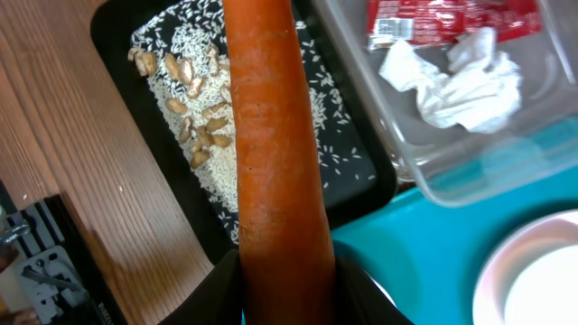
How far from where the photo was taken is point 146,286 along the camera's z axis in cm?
33.4

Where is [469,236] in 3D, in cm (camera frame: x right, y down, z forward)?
(17.4, 7.1, 28.2)

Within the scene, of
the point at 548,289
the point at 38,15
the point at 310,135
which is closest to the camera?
the point at 310,135

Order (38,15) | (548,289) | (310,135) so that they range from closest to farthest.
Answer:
(310,135) → (548,289) → (38,15)

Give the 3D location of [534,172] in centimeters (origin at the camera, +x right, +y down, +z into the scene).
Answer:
(14.8, 0.6, 17.6)

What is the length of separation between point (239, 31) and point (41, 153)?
36.2cm

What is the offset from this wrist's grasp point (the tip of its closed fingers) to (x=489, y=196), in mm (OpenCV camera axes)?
(124, -13, 85)

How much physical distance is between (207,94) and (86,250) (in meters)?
0.234

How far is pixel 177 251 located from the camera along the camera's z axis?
12.73 inches

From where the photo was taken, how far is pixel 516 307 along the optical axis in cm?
23.8

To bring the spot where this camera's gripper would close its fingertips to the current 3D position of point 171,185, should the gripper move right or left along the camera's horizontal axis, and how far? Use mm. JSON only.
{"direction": "left", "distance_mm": 116}

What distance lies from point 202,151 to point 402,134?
7.68 inches

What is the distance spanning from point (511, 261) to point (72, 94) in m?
0.462

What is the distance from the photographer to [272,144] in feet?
0.273

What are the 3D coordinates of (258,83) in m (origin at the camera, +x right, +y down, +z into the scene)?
(-0.009, -0.023, 0.086)

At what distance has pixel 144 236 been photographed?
1.071ft

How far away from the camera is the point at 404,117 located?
0.880ft

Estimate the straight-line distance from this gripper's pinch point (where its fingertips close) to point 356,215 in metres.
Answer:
0.196

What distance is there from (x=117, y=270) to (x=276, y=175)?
1.124 feet

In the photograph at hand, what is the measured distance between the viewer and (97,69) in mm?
310

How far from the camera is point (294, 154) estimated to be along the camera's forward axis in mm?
84

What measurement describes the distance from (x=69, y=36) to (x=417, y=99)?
0.359 metres

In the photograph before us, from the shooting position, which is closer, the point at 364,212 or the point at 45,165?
the point at 364,212

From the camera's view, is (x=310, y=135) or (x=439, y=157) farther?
(x=439, y=157)

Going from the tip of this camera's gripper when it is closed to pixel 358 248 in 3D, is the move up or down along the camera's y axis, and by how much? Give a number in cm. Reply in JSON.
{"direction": "down", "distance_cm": 5.3}

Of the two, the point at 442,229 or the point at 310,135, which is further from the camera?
the point at 442,229

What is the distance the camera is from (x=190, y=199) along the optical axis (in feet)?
0.983
